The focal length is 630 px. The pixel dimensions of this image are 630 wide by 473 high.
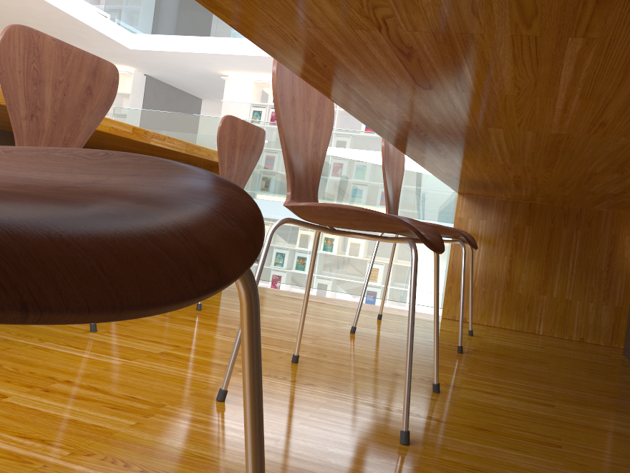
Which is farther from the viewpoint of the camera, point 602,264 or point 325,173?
point 325,173

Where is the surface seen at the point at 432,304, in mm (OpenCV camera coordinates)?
(536, 311, 2887)

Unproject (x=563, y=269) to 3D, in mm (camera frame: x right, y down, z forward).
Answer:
(1045, 137, 2660)

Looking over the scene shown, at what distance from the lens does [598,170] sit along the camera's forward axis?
4.53 feet

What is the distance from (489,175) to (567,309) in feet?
3.68

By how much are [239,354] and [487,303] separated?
1466 mm

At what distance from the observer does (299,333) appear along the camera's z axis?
1.60 meters

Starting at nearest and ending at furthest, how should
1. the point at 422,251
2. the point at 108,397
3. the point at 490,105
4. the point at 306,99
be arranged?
the point at 490,105
the point at 108,397
the point at 306,99
the point at 422,251

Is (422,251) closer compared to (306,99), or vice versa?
(306,99)

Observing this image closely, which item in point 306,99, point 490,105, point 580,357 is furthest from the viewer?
point 580,357

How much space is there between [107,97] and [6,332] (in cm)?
63

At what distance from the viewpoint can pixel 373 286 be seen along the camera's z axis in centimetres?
295

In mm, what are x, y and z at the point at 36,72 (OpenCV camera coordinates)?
(-603, -356, 1377)

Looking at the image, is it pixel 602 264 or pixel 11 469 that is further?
pixel 602 264

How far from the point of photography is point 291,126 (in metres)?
1.33

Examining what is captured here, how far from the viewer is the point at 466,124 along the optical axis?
1.03m

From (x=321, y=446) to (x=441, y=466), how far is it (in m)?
0.20

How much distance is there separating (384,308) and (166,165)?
2.52 metres

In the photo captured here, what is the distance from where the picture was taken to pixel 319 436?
1102 millimetres

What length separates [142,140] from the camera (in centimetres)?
228

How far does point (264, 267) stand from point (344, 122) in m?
8.59

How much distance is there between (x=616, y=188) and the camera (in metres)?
1.72

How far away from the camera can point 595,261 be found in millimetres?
2622
